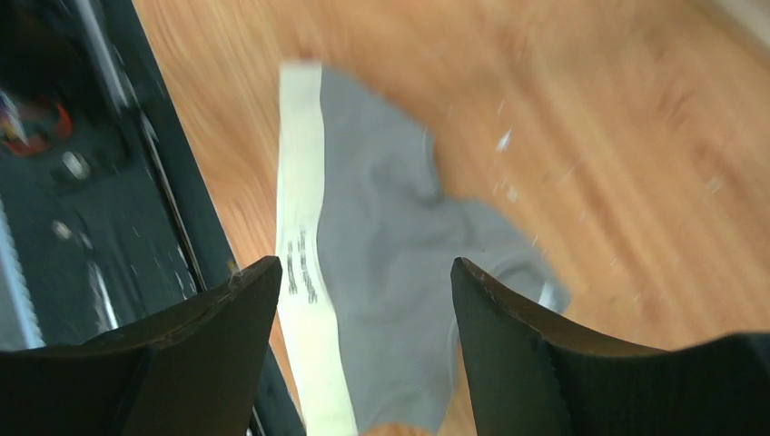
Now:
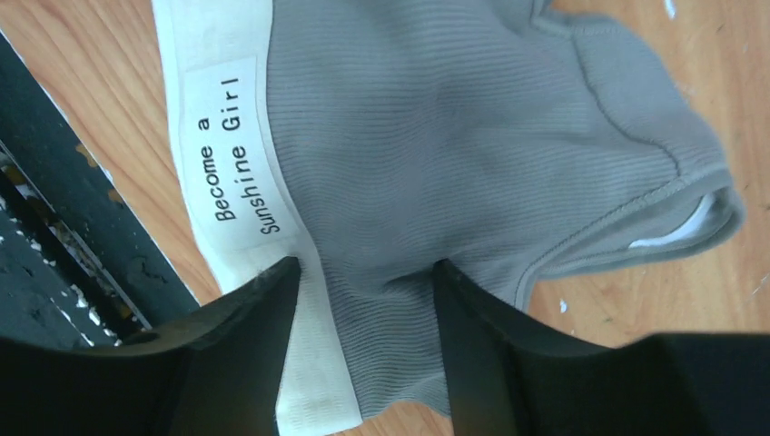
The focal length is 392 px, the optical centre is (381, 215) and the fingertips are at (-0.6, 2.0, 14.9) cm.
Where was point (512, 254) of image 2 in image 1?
[442, 324]
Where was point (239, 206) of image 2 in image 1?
[300, 287]
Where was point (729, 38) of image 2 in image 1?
[549, 207]
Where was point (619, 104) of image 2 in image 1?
[483, 239]
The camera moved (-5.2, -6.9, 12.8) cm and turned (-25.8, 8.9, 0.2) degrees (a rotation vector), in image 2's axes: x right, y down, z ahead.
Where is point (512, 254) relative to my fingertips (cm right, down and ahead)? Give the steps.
In image 1: (442, 324)
Lens distortion: small
Without the rotation = (442, 324) rotated by (25.8, -8.9, -0.2) degrees = (379, 143)
Disparity in x = 379 − 512 = -133 px
Pixels from centre = 379 − 381 = -2 px
Depth = (focal length × move right − pixels from centre × move ahead) ÷ disparity = (392 × (-5.2) − (-2) × 12.8) ÷ (-133) = (-2038.4 − (-25.6)) ÷ (-133) = -2012.8 ÷ (-133) = 15.1 cm
Right of the camera = (x − centre x) × depth ÷ focal length = (512 − 381) × 15.1 ÷ 392 = 5.0 cm
Down from the camera = (y − centre y) × depth ÷ focal length = (254 − 215) × 15.1 ÷ 392 = 1.5 cm
From the fingertips = (right, down, depth) − fingertips = (5.0, 1.5, 15.1) − (-0.6, 2.0, 14.9) = (5.6, -0.5, 0.2) cm
Is that point where the fingertips would close? no
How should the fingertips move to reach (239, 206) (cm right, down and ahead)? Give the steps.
In image 1: (300, 287)
Lens distortion: small
Without the rotation = (300, 287) rotated by (25.8, -8.9, -0.2) degrees = (230, 106)
Disparity in y = 106 − 206 = -100 px
Pixels from centre = 106 − 215 = -109 px
Depth = (focal length × move down − pixels from centre × move ahead) ÷ disparity = (392 × (-6.9) − (-109) × 12.8) ÷ (-100) = (-2704.8 − (-1395.2)) ÷ (-100) = -1309.6 ÷ (-100) = 13.1 cm
Right of the camera = (x − centre x) × depth ÷ focal length = (239 − 381) × 13.1 ÷ 392 = -4.7 cm
Down from the camera = (y − centre y) × depth ÷ focal length = (206 − 215) × 13.1 ÷ 392 = -0.3 cm
From the fingertips = (right, down, depth) − fingertips = (-4.7, -0.3, 13.1) − (-0.6, 2.0, 14.9) = (-4.1, -2.3, -1.8) cm
Is that point where the fingertips would close? no
